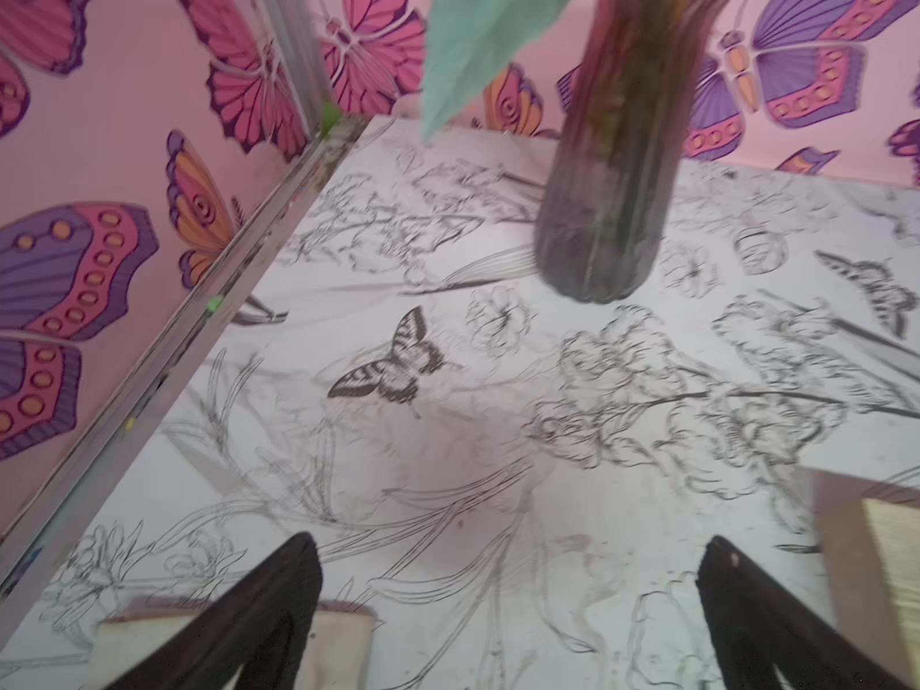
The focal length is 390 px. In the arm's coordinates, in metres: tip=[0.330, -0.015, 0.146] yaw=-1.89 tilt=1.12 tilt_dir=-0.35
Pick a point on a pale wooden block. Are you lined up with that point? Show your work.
Pale wooden block: at (340, 638)
Where the gripper would land if it went straight down: (499, 606)
Error right in the picture ≈ -0.077 m
Error up in the picture ≈ -0.012 m
Picture right, in the arm's axes = (cos(yaw), sin(yaw)) = (cos(-1.89), sin(-1.89)) = (-0.314, -0.949)
Picture up, in the arm's axes = (-sin(yaw), cos(yaw)) = (0.949, -0.314)
Move = error right × picture right + error up × picture up = -0.077 × (-0.314, -0.949) + (-0.012) × (0.949, -0.314) = (0.013, 0.077) m
Goal = tip + move = (0.330, -0.015) + (0.013, 0.077) = (0.343, 0.062) m
Distance to move = √(0.013² + 0.077²) = 0.078 m
Lined up (within 0.02 m)? 0.078 ≥ 0.02, so no
